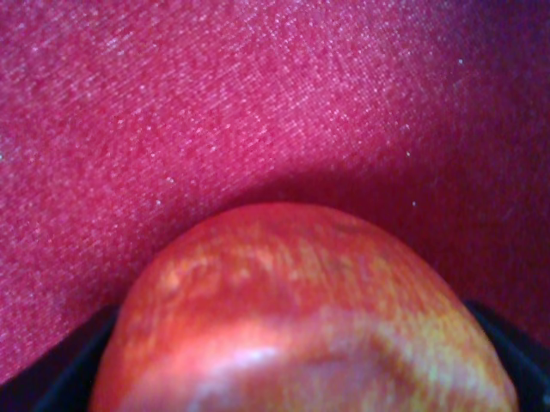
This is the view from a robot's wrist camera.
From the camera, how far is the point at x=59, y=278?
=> 0.129 meters
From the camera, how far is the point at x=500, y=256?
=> 0.135 meters
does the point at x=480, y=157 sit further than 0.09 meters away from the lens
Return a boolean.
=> true
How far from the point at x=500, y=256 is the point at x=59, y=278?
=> 0.111 meters
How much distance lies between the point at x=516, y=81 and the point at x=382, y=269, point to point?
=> 0.070 meters
